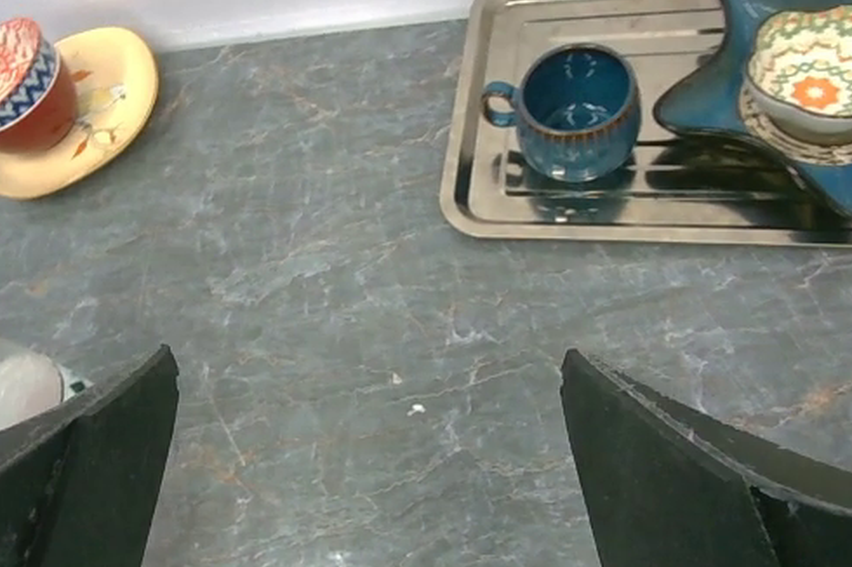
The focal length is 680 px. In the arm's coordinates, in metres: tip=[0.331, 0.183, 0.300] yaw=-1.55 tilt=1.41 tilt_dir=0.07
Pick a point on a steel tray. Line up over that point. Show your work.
Steel tray: pixel (472, 115)
Going straight down, the gripper lands at: (511, 555)
Offset right in the image ≈ 0.006 m, after correcting for the viewing angle (in raw pixels, the point is left of the landing spot)
Offset up in the image ≈ 0.319 m
Image right, in the arm's axes = (cos(yaw), sin(yaw)) = (cos(-1.55), sin(-1.55)) = (0.021, -1.000)
Image up, in the arm's axes = (-sin(yaw), cos(yaw)) = (1.000, 0.021)
Move = offset right · image right + offset up · image up = 0.006 · (0.021, -1.000) + 0.319 · (1.000, 0.021) = (0.319, 0.001) m
Target = tip + move = (0.331, 0.183) + (0.319, 0.001) = (0.650, 0.184) m
Length of the move = √(0.319² + 0.001²) = 0.319 m
Lined up already (within 0.02 m)? 0.319 ≥ 0.02, so no
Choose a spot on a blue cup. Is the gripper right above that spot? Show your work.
Blue cup: pixel (576, 112)
Going straight down, the gripper lands at: (511, 555)
Offset right in the image ≈ 0.082 m
Offset up in the image ≈ 0.295 m
Image right, in the arm's axes = (cos(yaw), sin(yaw)) = (cos(-1.55), sin(-1.55)) = (0.021, -1.000)
Image up, in the arm's axes = (-sin(yaw), cos(yaw)) = (1.000, 0.021)
Move = offset right · image right + offset up · image up = 0.082 · (0.021, -1.000) + 0.295 · (1.000, 0.021) = (0.297, -0.076) m
Target = tip + move = (0.331, 0.183) + (0.297, -0.076) = (0.628, 0.107) m
Length of the move = √(0.297² + (-0.076)²) = 0.307 m
Lined up (within 0.02 m)? 0.307 ≥ 0.02, so no
